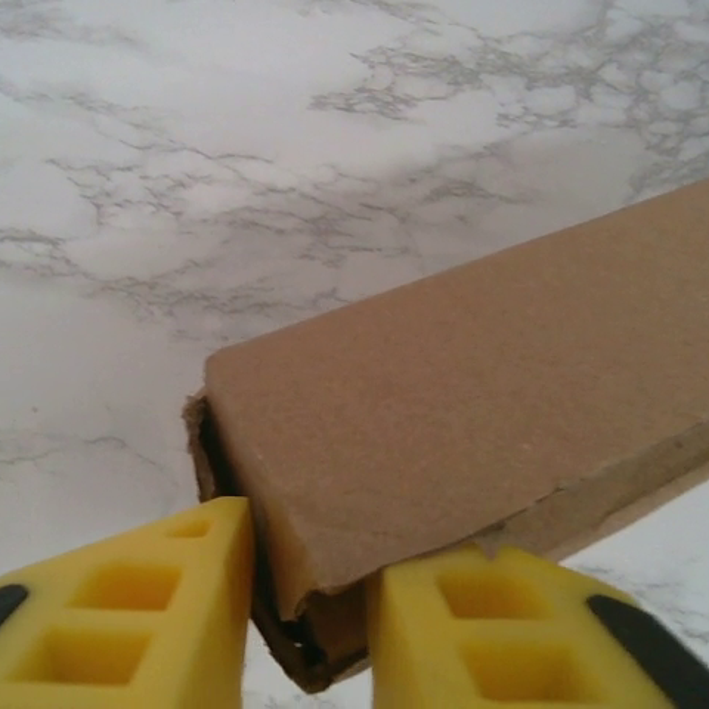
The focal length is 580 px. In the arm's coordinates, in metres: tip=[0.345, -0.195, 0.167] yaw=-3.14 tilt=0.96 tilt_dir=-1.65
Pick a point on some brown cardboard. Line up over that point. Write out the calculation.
Brown cardboard: pixel (520, 395)
Going straight down, the gripper lands at: (309, 532)
Gap right in the image: about 0.033 m
Gap up in the image: about 0.021 m
Image right, in the arm's axes = (cos(yaw), sin(yaw)) = (cos(-3.14), sin(-3.14)) = (-1.000, -0.002)
Image up, in the arm's axes = (-sin(yaw), cos(yaw)) = (0.002, -1.000)
Move = gap right * image right + gap up * image up = 0.033 * (-1.000, -0.002) + 0.021 * (0.002, -1.000) = (-0.033, -0.021) m
New position = tip + move = (0.345, -0.195) + (-0.033, -0.021) = (0.312, -0.216) m
Distance to move = sqrt((-0.033)^2 + (-0.021)^2) = 0.039 m
Lined up to begin with (within 0.02 m)? 0.039 >= 0.02, so no
